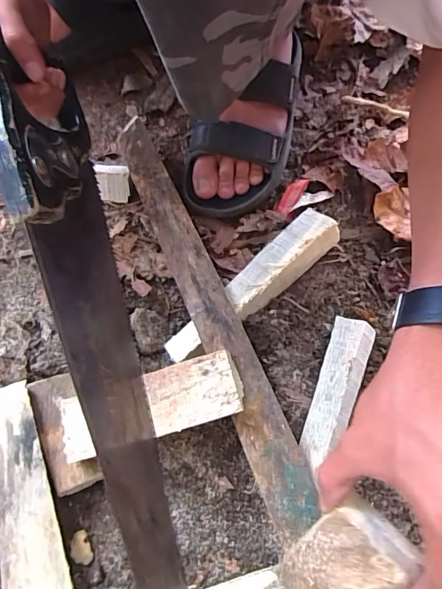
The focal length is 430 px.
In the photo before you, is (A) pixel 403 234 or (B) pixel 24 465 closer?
(B) pixel 24 465

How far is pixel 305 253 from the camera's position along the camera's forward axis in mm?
440

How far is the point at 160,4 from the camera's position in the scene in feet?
0.757

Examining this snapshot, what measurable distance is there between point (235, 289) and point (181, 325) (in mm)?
67

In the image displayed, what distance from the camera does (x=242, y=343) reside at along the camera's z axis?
0.386m

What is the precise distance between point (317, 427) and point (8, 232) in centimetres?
37.8

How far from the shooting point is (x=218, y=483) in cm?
37.4

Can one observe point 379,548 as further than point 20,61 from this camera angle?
No

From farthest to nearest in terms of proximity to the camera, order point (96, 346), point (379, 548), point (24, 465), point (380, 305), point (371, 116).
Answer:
point (371, 116), point (380, 305), point (24, 465), point (96, 346), point (379, 548)

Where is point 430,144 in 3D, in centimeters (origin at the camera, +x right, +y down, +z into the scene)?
(13.7, -9.8, 28.0)

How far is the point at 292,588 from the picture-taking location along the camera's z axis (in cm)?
29.4

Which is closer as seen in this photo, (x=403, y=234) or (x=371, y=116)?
(x=403, y=234)

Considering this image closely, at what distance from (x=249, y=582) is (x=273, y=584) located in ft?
0.063

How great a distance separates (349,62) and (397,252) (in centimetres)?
26.5

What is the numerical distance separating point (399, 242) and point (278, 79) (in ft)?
0.712

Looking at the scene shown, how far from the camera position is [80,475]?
0.357m

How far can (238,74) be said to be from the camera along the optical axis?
338mm

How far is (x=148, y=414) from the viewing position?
341 millimetres

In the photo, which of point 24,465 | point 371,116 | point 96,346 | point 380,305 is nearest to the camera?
point 96,346

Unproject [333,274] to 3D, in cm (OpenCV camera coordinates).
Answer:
(12.2, -2.1, 45.8)

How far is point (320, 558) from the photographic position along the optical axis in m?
0.271

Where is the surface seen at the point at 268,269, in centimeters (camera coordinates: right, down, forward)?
(4.8, -2.5, 43.3)

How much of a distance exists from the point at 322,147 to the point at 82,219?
0.295 m
